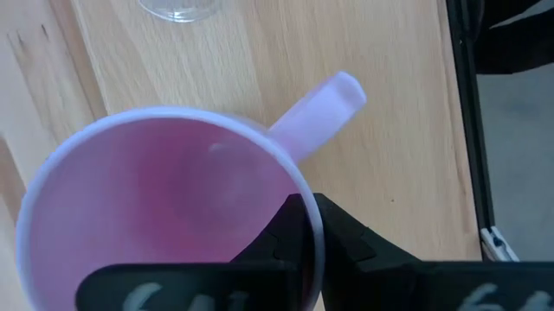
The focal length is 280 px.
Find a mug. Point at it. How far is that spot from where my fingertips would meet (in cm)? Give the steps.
Where the fingertips would meet: pixel (305, 207), depth ≈ 11.0 cm
Mug: pixel (162, 187), depth ≈ 13.8 cm
Forward = object depth − fingertip depth = 13.8 − 11.0 = 2.8 cm
Right of the fingertips ≈ -6.8 cm
Down from the fingertips ≈ -0.5 cm
Distance = √(forward² + right² + down²) = √(2.8² + (-6.8)² + (-0.5)²) = 7.4 cm
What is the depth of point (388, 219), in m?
0.174
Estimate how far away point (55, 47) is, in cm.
28.7
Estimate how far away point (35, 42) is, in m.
0.285
